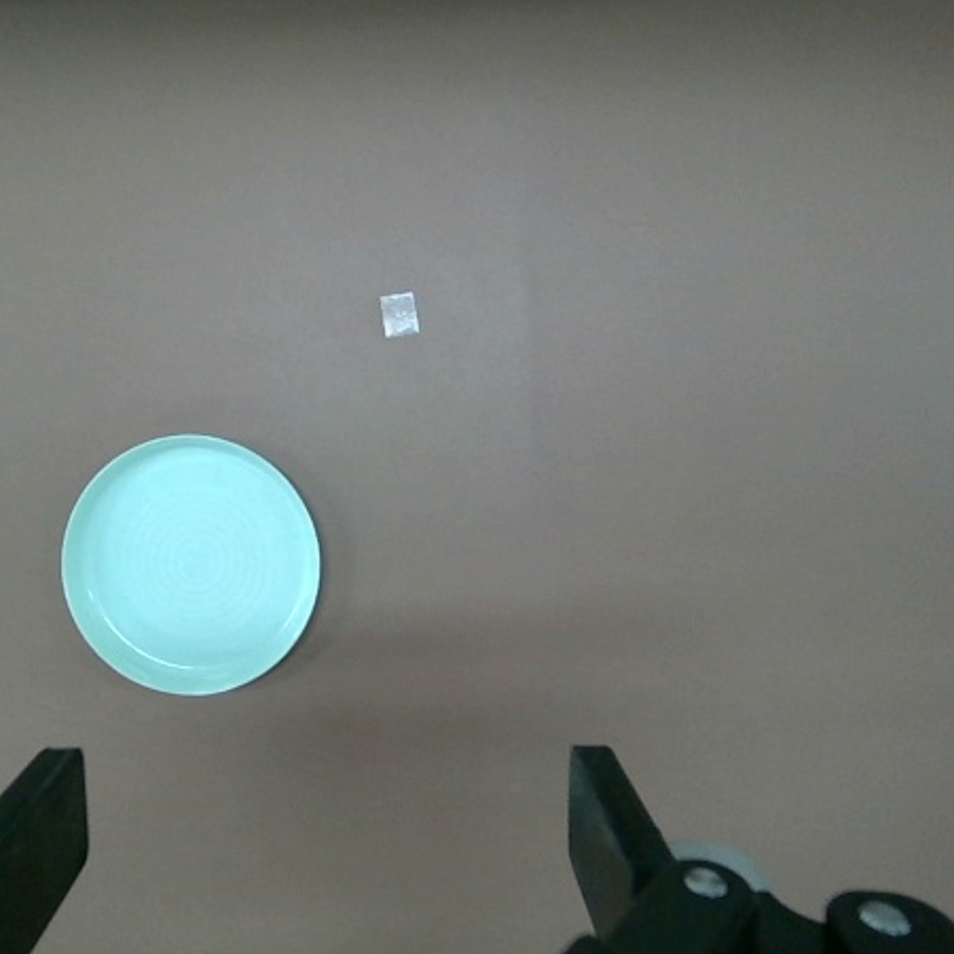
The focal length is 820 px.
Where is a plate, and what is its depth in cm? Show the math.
Pixel: (189, 563)
Opposite edges: (99, 473), (283, 657)
Size in pixels = √((283 − 99)² + (657 − 473)²) = 260 px
Actual size ≈ 18.7 cm
Depth = focal length × actual size / size in pixels = 820 × 18.7 / 260 = 59.0 cm
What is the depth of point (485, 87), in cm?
57.4
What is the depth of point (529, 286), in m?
0.580
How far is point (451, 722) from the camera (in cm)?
60.0
